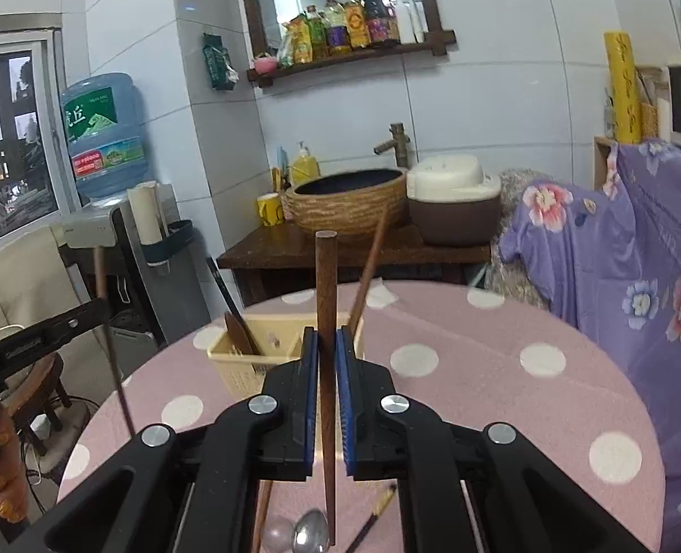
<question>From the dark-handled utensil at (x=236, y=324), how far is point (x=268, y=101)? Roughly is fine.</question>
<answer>114 cm</answer>
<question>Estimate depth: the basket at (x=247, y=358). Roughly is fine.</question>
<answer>30 cm</answer>
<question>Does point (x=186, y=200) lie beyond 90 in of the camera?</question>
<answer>nope</answer>
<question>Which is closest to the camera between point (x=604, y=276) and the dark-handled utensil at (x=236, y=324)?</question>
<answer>the dark-handled utensil at (x=236, y=324)</answer>
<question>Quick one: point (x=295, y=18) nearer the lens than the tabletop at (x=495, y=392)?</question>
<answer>nope</answer>
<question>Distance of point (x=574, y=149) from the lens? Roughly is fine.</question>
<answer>98 cm</answer>
